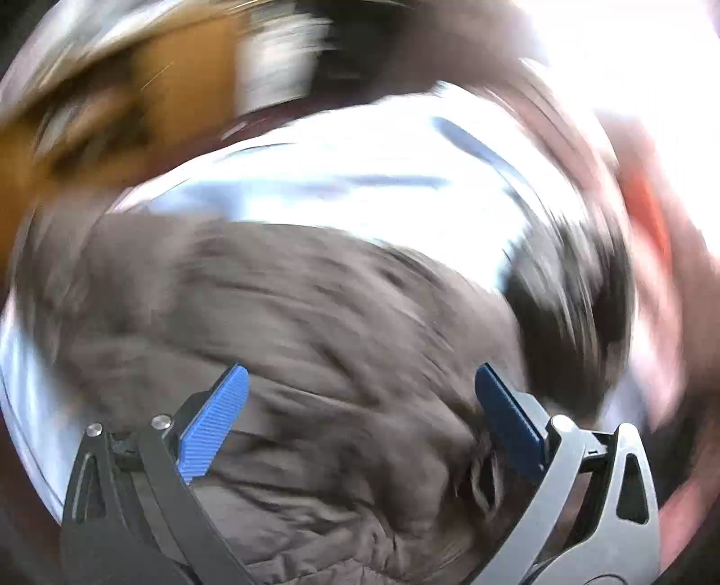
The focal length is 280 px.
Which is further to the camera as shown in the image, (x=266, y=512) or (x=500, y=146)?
(x=500, y=146)

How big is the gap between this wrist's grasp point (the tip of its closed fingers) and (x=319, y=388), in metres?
0.071

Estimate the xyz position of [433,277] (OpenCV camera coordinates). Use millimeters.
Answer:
(68, -9, 252)

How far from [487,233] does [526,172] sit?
320 millimetres

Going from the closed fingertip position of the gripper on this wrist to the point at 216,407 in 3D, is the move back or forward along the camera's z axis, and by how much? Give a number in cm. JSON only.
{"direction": "back", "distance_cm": 4.4}

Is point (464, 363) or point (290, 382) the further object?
point (464, 363)

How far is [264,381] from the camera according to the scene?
0.561 feet

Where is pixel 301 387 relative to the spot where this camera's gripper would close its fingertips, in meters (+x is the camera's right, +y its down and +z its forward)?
(-0.040, 0.035, 0.049)

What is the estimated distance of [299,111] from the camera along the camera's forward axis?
1050mm

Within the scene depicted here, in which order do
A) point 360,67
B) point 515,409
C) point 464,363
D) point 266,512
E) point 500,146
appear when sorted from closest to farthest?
point 515,409
point 266,512
point 464,363
point 500,146
point 360,67

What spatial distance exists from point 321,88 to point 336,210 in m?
1.338

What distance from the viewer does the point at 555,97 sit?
0.571 m

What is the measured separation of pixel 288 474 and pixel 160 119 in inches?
40.90

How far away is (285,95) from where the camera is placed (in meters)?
0.954

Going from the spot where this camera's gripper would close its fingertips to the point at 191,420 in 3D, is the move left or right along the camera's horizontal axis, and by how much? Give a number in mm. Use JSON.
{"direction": "left", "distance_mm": 56}

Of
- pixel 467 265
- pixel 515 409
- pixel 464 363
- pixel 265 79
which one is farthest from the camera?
pixel 265 79

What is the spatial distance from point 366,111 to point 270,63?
0.727m

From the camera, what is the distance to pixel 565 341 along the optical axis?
0.780ft

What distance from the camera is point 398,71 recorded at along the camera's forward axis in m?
1.072

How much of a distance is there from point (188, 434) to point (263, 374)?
10.9cm

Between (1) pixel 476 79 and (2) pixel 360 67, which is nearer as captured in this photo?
(1) pixel 476 79

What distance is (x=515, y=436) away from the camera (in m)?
0.076

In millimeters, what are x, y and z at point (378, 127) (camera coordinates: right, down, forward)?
(31, -266, 402)

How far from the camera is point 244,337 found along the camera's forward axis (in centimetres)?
17.6

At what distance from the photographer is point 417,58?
3.131 feet

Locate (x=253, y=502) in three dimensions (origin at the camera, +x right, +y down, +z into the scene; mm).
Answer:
(-79, 158, 144)

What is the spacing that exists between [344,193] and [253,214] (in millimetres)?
112
